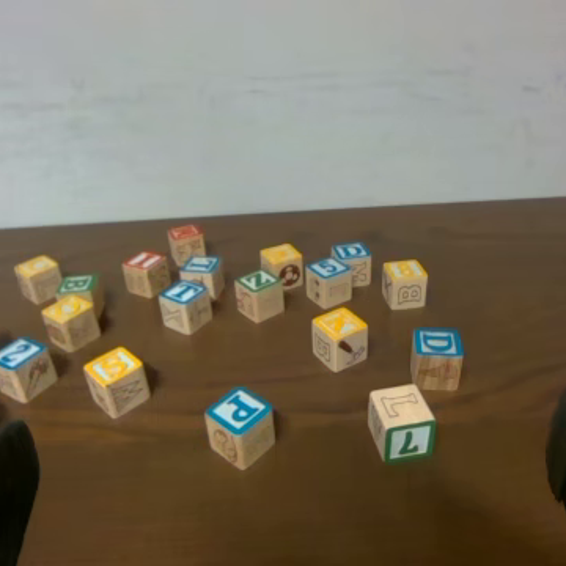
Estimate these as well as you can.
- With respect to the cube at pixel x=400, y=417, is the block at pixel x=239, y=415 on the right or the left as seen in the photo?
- left
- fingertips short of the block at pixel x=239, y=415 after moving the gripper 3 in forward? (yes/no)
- yes
